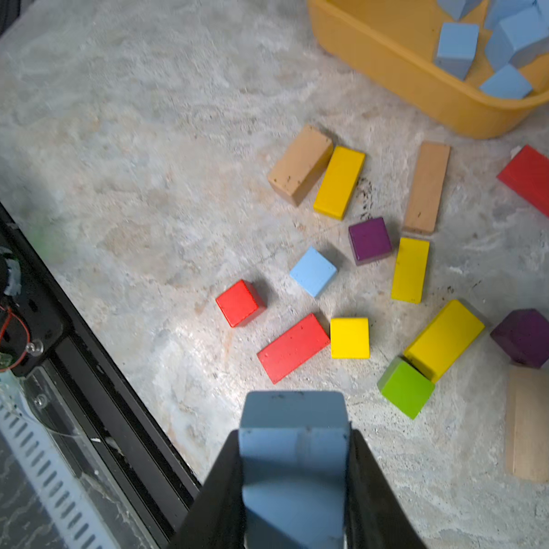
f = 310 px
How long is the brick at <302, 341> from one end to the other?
Somewhere around 6.1 cm.
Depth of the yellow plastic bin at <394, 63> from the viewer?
That's 25.4 cm.
